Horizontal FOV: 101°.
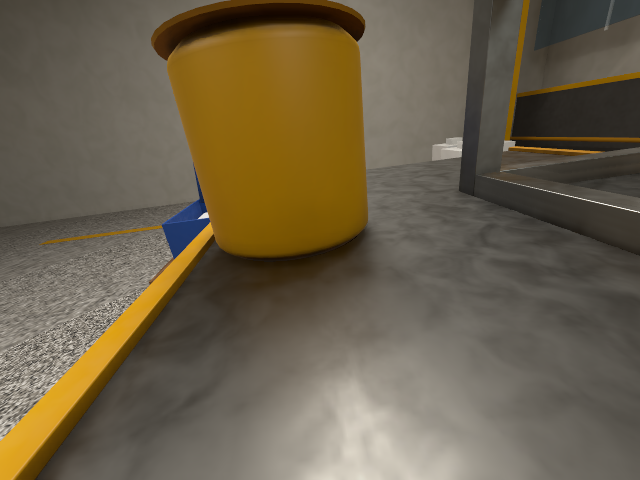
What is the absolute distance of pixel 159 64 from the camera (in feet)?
14.98

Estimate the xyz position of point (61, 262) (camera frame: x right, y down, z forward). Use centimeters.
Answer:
(-294.4, 25.6, 304.2)

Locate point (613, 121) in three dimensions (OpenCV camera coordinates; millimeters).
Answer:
(4086, -1650, 3720)

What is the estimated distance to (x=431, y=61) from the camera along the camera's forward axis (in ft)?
16.05

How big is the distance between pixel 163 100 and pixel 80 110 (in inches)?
57.17

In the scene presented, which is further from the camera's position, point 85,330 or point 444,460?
point 85,330

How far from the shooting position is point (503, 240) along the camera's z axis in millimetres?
402

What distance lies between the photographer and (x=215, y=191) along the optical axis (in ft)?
1.29

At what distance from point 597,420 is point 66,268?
3943mm

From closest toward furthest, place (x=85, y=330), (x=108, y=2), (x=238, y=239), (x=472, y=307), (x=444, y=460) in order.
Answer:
(x=444, y=460) < (x=472, y=307) < (x=238, y=239) < (x=85, y=330) < (x=108, y=2)

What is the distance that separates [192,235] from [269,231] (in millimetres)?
1683

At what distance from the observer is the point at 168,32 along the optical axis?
1.064 feet

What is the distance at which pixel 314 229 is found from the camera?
0.40 m

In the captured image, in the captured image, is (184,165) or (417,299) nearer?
(417,299)

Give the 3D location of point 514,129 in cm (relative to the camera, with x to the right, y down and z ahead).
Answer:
(394.5, -224.1, 541.9)

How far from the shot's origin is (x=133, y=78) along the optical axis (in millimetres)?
4610

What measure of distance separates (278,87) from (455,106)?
6.09m

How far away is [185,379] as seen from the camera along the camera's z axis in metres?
0.23

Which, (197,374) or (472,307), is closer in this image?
(197,374)

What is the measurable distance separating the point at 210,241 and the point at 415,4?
19.631ft

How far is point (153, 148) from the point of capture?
16.541ft

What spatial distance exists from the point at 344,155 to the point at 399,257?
0.554 feet

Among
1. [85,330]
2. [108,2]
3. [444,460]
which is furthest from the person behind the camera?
[108,2]
